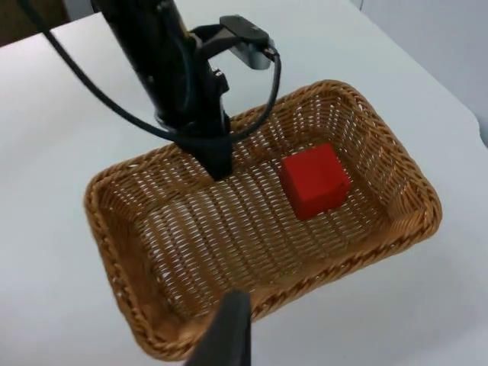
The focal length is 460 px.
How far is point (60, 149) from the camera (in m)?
0.625
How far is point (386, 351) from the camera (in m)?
0.502
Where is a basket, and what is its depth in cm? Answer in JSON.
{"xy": [424, 200], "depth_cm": 46.3}
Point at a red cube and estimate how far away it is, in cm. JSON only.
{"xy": [315, 180], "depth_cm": 51.7}
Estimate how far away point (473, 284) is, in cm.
54.3
